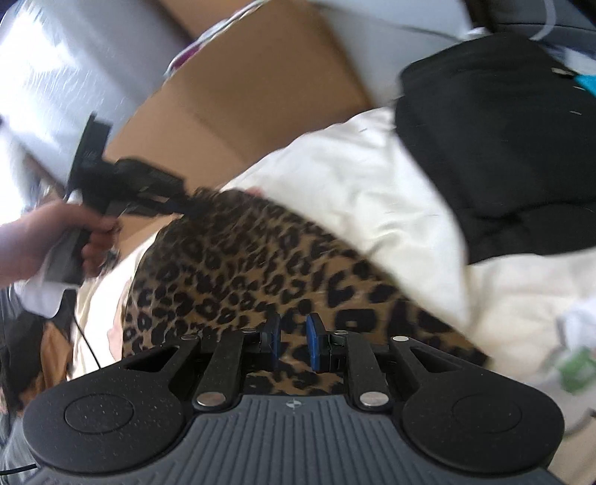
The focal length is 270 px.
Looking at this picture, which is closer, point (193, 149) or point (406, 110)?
point (406, 110)

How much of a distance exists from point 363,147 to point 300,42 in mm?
169

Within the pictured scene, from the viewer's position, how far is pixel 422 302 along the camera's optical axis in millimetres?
175

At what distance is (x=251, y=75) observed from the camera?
32.4 cm

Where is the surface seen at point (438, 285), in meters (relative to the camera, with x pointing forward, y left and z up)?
(0.174, -0.101, -0.023)

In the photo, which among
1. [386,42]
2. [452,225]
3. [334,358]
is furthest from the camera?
[386,42]

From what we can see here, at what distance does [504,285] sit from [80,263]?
0.384m

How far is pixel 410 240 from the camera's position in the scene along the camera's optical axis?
0.669 feet

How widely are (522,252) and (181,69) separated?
43.7 centimetres

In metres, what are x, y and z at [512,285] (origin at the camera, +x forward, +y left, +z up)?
(0.144, -0.148, -0.023)

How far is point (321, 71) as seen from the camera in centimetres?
32.4

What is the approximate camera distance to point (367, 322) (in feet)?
0.566

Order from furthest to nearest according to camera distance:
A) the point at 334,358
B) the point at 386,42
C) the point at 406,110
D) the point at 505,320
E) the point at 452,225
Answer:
the point at 386,42 → the point at 406,110 → the point at 452,225 → the point at 505,320 → the point at 334,358

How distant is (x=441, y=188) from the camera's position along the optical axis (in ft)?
0.636

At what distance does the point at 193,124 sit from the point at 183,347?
0.409m

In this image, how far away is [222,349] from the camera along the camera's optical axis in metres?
0.084

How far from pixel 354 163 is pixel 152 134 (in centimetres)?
35.6

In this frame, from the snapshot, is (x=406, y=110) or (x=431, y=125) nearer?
(x=431, y=125)

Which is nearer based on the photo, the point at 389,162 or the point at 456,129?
the point at 456,129

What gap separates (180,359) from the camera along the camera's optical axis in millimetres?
74

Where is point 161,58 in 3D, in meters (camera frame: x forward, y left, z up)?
(0.522, 0.347, 0.504)

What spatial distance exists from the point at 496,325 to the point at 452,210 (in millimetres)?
90

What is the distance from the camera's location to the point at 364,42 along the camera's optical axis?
0.980ft
